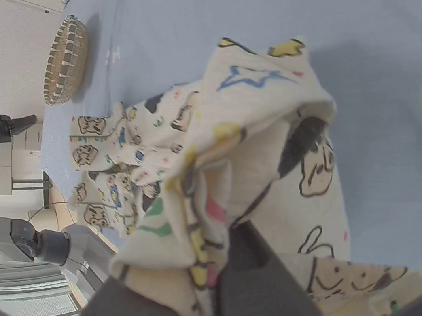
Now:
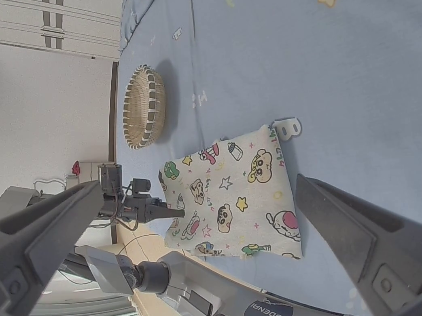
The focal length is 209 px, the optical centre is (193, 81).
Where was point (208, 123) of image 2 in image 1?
[116, 82]
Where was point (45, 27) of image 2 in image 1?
out of view
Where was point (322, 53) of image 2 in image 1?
[235, 11]
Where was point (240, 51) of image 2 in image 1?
[158, 6]
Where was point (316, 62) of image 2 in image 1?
[226, 21]
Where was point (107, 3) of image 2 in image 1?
out of view
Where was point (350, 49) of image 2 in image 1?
[266, 9]
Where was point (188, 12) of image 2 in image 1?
out of view
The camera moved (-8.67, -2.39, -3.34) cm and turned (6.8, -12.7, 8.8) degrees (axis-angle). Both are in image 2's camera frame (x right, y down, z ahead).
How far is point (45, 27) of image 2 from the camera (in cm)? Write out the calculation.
Same point in image 1: out of view, so can't triangulate
Depth by eye ≈ 174.7 cm
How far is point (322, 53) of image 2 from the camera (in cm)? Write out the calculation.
Same point in image 1: (235, 11)
Lens distortion: too large to triangulate
Depth by eye ≈ 25.2 cm
